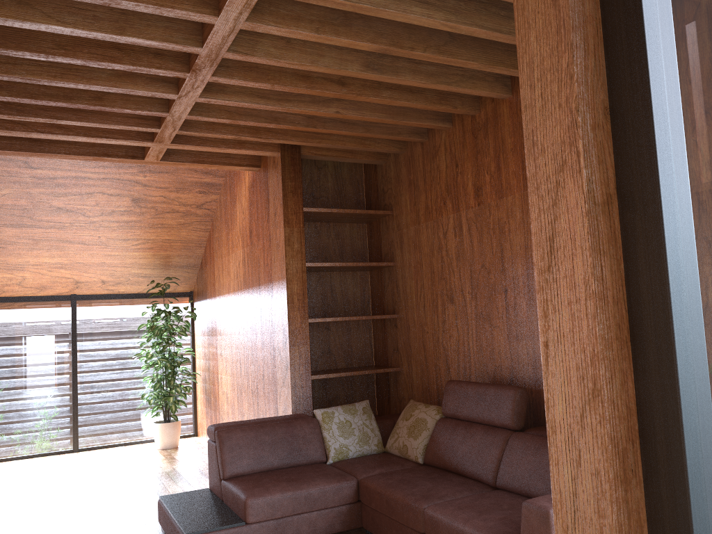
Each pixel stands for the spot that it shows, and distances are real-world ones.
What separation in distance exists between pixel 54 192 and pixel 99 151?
4.32ft

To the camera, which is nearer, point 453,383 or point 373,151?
point 453,383

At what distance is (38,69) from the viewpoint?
2797 mm

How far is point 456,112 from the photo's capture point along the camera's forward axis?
3569mm

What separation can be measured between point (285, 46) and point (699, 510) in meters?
2.53

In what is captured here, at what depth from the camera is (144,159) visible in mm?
4175

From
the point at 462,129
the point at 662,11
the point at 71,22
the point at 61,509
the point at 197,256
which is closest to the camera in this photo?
the point at 662,11

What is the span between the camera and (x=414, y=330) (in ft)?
14.0

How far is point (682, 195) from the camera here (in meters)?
0.73

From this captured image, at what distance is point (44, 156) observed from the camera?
3.96 meters

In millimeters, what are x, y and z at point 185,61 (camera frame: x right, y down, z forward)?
(-828, -957, 2823)

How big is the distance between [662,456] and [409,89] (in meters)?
2.92

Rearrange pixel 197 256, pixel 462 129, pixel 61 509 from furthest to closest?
pixel 197 256 → pixel 61 509 → pixel 462 129

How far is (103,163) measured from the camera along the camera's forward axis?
4.98m

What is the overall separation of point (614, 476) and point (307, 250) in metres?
4.00

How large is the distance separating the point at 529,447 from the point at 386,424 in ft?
4.49

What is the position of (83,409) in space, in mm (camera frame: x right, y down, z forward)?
(-2826, 1395, 6172)

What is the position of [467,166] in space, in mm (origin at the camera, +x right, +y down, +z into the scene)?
(609, -624, 3698)

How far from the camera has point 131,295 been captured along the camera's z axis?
6.47 metres

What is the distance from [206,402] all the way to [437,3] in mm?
4859

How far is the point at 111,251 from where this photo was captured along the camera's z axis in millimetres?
5850

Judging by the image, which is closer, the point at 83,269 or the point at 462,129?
the point at 462,129

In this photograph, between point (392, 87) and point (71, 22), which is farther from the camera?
point (392, 87)
